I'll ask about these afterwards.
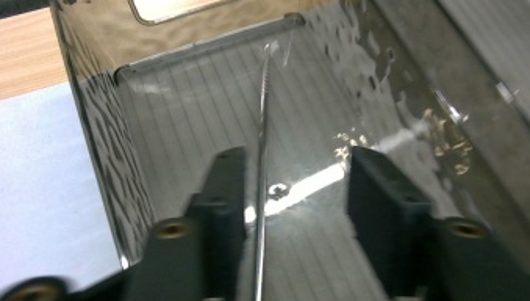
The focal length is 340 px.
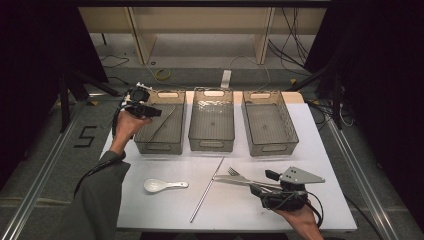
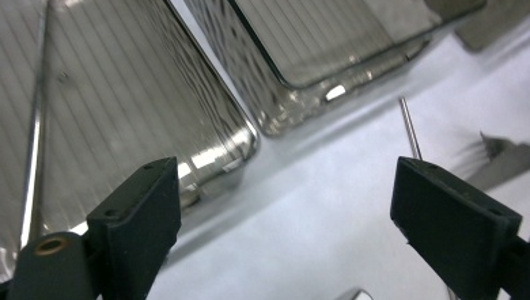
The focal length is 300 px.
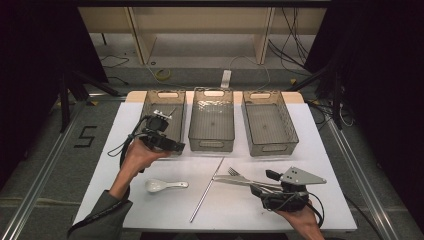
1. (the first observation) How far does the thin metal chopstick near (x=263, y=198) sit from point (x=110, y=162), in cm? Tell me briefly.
9.2 centimeters
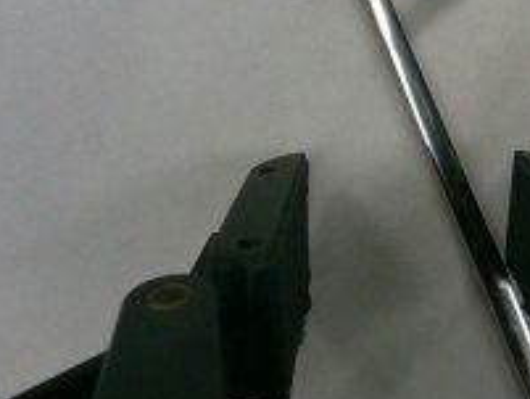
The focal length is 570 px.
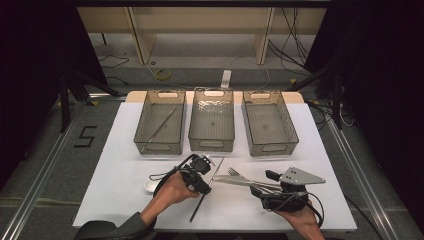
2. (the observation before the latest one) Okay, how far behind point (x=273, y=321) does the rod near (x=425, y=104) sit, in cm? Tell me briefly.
3.9 centimeters.
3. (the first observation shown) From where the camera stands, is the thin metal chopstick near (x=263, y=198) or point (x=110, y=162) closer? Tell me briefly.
Point (x=110, y=162), I think.
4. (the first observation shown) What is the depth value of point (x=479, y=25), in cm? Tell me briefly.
Approximately 26.9 centimeters.
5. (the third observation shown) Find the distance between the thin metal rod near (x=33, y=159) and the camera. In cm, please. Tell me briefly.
Around 19.0 centimeters.
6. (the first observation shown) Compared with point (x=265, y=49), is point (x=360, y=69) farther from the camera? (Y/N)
N
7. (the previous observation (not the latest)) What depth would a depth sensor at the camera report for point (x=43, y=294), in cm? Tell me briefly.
It's 11.7 centimeters away.
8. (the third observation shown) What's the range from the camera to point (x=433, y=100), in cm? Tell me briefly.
Maybe 25.3 centimeters.
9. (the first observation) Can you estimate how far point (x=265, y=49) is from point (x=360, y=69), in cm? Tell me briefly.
Roughly 7.7 centimeters in a straight line.
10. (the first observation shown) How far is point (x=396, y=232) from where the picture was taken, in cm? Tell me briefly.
Maybe 7.5 centimeters.
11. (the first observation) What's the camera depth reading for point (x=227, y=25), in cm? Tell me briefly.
Somewhere near 25.2 centimeters.
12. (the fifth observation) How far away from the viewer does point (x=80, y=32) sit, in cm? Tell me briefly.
11.3 centimeters, roughly.
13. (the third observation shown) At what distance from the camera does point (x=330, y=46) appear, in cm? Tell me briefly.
Close to 25.2 centimeters.
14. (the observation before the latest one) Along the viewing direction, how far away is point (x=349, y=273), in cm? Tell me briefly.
It's about 11.2 centimeters away.
